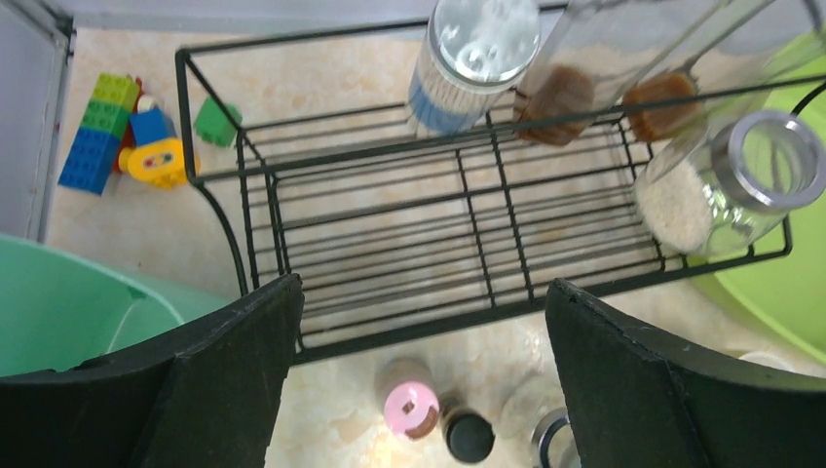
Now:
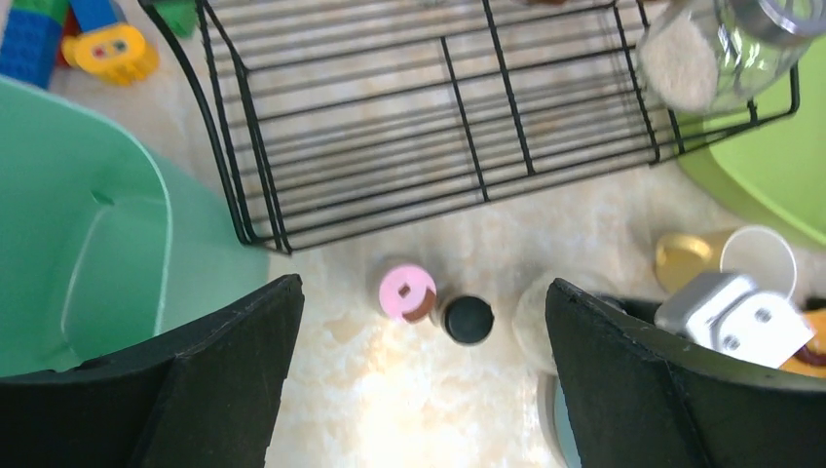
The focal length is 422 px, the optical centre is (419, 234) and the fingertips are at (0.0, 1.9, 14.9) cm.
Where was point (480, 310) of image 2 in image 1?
[481, 431]
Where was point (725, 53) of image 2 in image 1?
[712, 207]
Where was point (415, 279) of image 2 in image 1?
[419, 396]
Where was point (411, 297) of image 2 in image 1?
[414, 415]
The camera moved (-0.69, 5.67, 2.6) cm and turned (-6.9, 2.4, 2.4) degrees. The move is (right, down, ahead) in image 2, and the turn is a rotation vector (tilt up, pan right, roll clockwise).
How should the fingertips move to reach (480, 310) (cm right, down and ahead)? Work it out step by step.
Match in image 1: (481, 431)
Lens distortion: small
Without the rotation = (481, 431) rotated by (6.9, -2.4, -2.4) degrees = (467, 369)
Disparity in y = 369 - 310 = 59 px
Pixels from centre = 369 - 234 = 135 px
Depth = (focal length * move down - pixels from centre * move ahead) / disparity = (422 * 5.67 - 135 * 2.6) / 59 = (2392.74 - 351) / 59 = 2041.74 / 59 = 34.6 cm
Right of the camera = (x - centre x) * depth / focal length = (480 - 419) * 34.6 / 422 = 5.0 cm
Down from the camera = (y - centre y) * depth / focal length = (310 - 234) * 34.6 / 422 = 6.2 cm
From the fingertips = (right, down, depth) - fingertips = (5.0, 6.2, 34.6) - (0.0, 1.9, 14.9) = (5.0, 4.3, 19.7) cm
Between the fingers? no
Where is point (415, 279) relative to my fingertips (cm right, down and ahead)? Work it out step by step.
Match in image 1: (419, 396)
Lens distortion: small
Without the rotation = (419, 396) rotated by (6.9, -2.4, -2.4) degrees = (407, 340)
Disparity in y = 340 - 279 = 61 px
Pixels from centre = 340 - 234 = 106 px
Depth = (focal length * move down - pixels from centre * move ahead) / disparity = (422 * 5.67 - 106 * 2.6) / 61 = (2392.74 - 275.6) / 61 = 2117.14 / 61 = 34.7 cm
Right of the camera = (x - centre x) * depth / focal length = (415 - 419) * 34.7 / 422 = -0.3 cm
Down from the camera = (y - centre y) * depth / focal length = (279 - 234) * 34.7 / 422 = 3.7 cm
From the fingertips = (right, down, depth) - fingertips = (-0.3, 3.7, 34.7) - (0.0, 1.9, 14.9) = (-0.3, 1.8, 19.8) cm
Between the fingers? no
